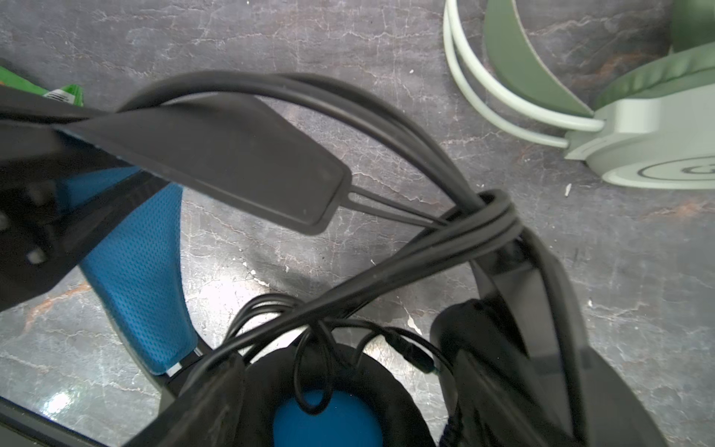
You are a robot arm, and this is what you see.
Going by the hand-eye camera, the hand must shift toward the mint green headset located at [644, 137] up.
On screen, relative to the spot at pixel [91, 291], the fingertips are lower.
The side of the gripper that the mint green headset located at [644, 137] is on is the right.
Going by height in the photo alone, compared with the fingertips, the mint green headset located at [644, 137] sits higher.
